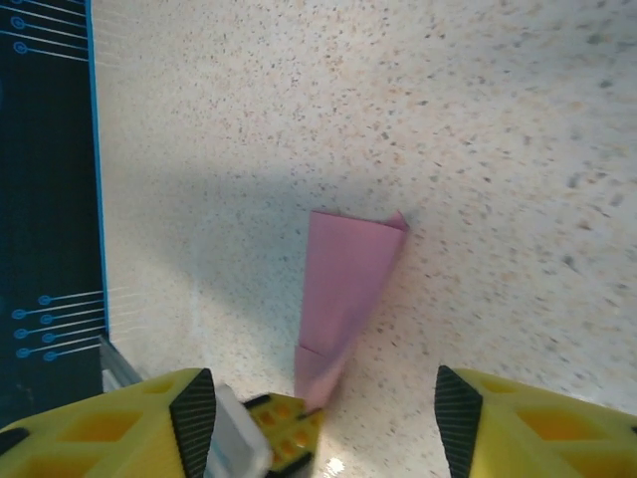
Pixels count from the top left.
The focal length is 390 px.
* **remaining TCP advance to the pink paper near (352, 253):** 14.9 cm.
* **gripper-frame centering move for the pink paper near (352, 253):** 1.9 cm right and 4.2 cm down.
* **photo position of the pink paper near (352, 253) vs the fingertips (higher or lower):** Higher.
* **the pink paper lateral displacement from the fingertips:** 1.9 cm right.
